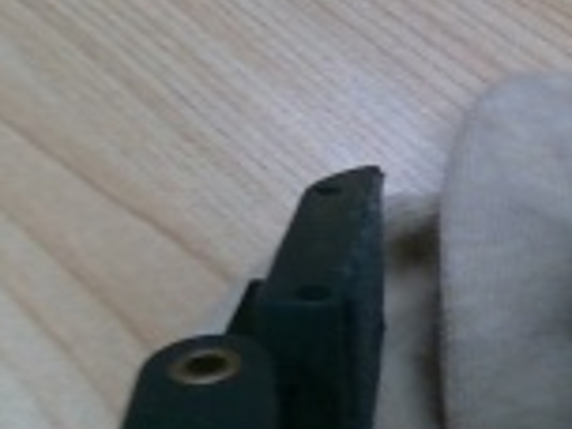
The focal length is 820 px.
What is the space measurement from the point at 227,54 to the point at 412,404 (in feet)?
0.239

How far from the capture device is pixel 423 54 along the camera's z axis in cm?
14.2

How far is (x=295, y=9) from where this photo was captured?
148 millimetres

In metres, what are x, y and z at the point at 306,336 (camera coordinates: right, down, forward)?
(0.002, 0.011, 0.073)

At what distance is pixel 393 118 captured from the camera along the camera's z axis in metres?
0.136

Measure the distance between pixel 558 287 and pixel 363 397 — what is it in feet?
0.108

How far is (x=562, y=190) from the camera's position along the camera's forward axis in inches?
4.15

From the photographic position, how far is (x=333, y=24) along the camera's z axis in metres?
0.146

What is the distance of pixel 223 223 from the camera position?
13.1 cm

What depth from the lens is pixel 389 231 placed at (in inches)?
4.32

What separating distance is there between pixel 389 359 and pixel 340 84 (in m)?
0.056

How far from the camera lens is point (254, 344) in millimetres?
72

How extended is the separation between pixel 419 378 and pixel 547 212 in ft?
0.088

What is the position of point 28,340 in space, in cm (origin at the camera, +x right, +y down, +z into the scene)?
(-3.6, 1.8, 12.6)

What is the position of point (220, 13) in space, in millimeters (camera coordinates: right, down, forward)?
(-11, -36, 149)

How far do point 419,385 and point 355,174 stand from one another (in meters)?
0.027

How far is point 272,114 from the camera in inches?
5.47

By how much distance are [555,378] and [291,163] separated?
5.8 centimetres
